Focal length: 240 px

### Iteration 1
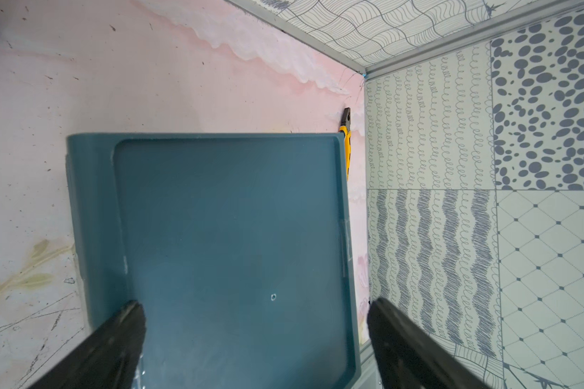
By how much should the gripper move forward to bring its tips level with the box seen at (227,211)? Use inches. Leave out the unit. 1.9
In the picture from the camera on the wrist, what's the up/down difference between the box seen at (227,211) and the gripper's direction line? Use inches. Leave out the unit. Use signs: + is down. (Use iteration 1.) -0.5

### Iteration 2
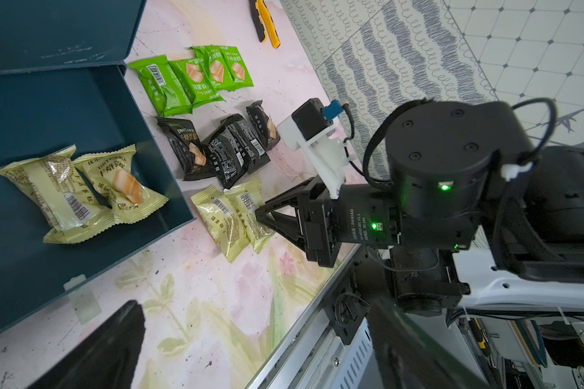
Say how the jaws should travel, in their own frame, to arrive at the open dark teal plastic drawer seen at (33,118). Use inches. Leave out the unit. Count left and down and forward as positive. (8.0, -1.4, 6.1)
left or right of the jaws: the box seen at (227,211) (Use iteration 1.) left
